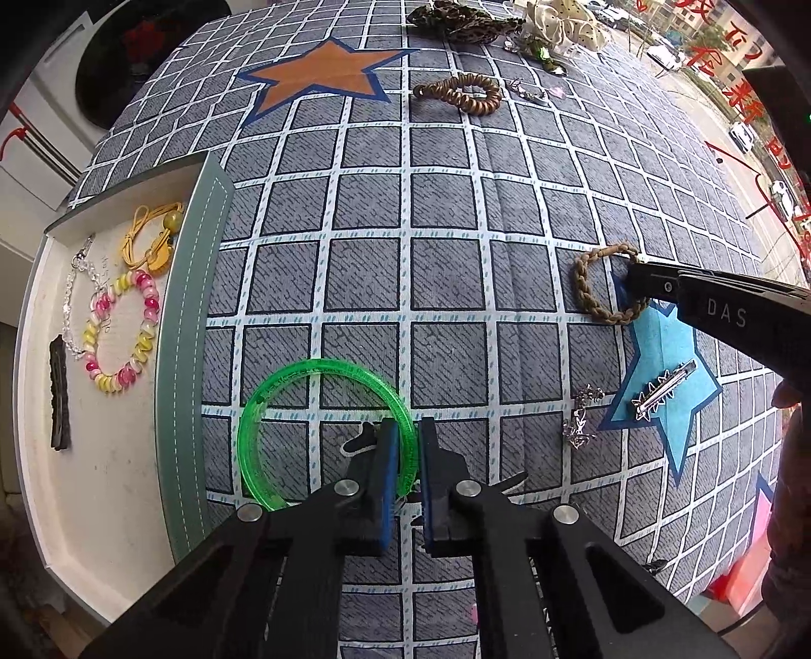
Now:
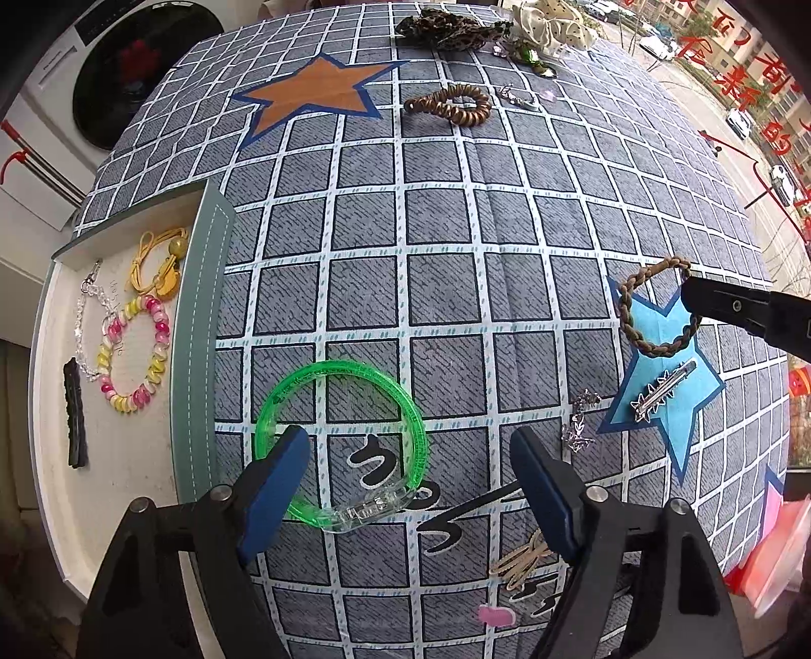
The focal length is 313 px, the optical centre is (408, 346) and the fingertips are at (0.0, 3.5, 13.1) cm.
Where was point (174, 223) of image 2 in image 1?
[170, 197]
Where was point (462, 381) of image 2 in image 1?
[464, 370]
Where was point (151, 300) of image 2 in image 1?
[142, 275]
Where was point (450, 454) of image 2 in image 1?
[449, 446]
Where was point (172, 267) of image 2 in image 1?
[166, 241]
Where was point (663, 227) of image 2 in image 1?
[667, 229]
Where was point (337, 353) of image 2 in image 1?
[334, 335]
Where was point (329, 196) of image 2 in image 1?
[333, 175]
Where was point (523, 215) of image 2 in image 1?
[530, 206]
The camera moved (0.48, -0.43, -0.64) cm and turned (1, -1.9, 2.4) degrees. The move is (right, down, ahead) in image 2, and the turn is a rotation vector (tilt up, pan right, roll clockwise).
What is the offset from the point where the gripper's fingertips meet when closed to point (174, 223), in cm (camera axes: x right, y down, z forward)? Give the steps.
In image 1: (170, 197)
Lens distortion: too large to triangulate
Depth ≈ 14.8 cm
Right of the camera ≈ -15.1 cm
Down from the camera ≈ -7.9 cm
From the fingertips = (right, down, depth) - fingertips = (-15.1, -7.9, 14.8) - (0.0, 3.5, 13.1) = (-15.1, -11.4, 1.7) cm
If I closed now, would that point be between the fingertips? no
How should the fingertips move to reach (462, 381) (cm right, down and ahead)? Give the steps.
In image 1: (464, 370)
Lens distortion: small
Corrected for the turn = (464, 370) rotated by (-1, 1.9, -2.4) degrees = (476, 373)
Parallax in x = 476 - 462 = 14 px
Pixels from centre = 476 - 408 = 68 px
Depth = (focal length × move right - pixels from centre × move ahead) / parallax = (313 × 0.48 - 68 × (-0.64)) / 14 = (150.24 - (-43.52)) / 14 = 193.76 / 14 = 13.8 cm
Right of the camera = (x - centre x) × depth / focal length = (462 - 408) × 13.8 / 313 = 2.4 cm
Down from the camera = (y - centre y) × depth / focal length = (381 - 346) × 13.8 / 313 = 1.5 cm
From the fingertips = (right, down, depth) - fingertips = (2.4, 1.5, 13.8) - (0.0, 3.5, 13.1) = (2.4, -2.0, 0.7) cm
If I closed now, would that point be between the fingertips? maybe
